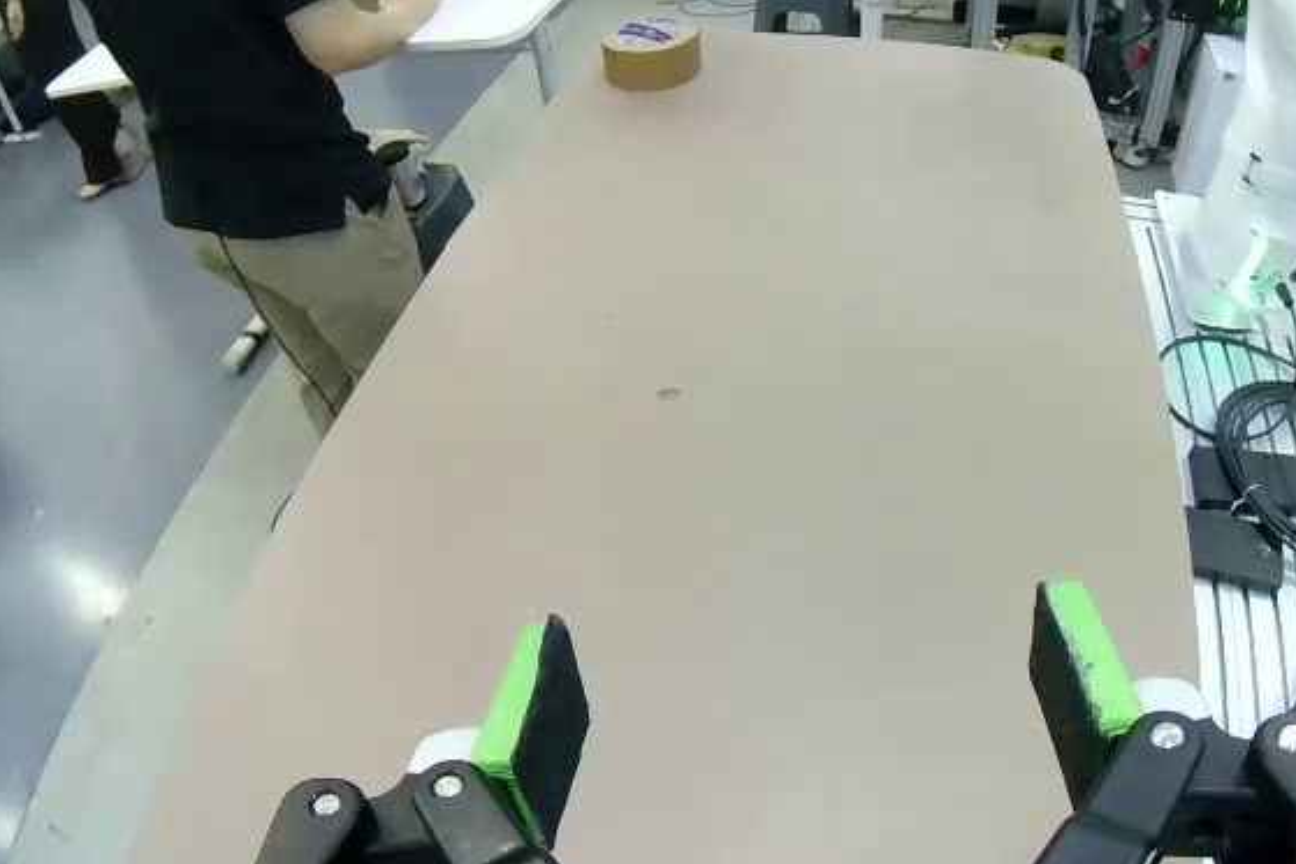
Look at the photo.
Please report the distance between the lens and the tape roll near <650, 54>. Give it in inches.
33.5 inches
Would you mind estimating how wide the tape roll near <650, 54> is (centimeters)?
10.7 centimeters
